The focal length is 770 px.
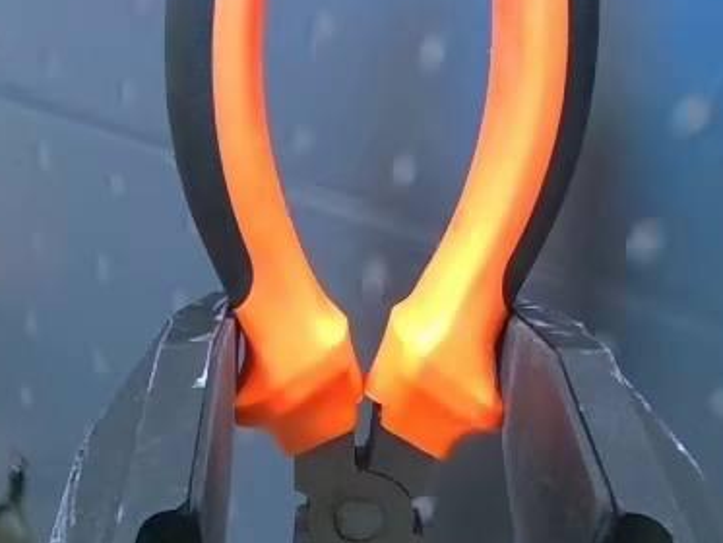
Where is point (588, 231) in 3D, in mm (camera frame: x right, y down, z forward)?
(44, -8, 155)

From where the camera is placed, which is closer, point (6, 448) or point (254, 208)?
point (254, 208)

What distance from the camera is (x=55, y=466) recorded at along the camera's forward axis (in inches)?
9.13

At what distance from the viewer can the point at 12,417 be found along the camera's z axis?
0.773 feet

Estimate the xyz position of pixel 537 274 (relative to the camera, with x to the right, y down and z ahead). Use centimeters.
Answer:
(3.5, 0.1, 16.1)

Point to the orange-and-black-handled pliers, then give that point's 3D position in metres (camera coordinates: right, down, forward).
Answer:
(268, 202), at (-0.012, -0.008, 0.094)

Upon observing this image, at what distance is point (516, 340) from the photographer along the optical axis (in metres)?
0.10

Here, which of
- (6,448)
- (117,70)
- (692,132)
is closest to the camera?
(692,132)

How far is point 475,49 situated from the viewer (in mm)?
157

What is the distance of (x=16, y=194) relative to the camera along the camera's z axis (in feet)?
0.70

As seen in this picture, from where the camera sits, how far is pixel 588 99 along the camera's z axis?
3.81 inches

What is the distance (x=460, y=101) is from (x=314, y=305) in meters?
0.08

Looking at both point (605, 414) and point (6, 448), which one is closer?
point (605, 414)

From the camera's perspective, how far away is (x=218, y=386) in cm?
8.5

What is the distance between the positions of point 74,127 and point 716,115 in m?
0.15

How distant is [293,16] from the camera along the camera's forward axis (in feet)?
0.56

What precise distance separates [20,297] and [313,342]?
0.514ft
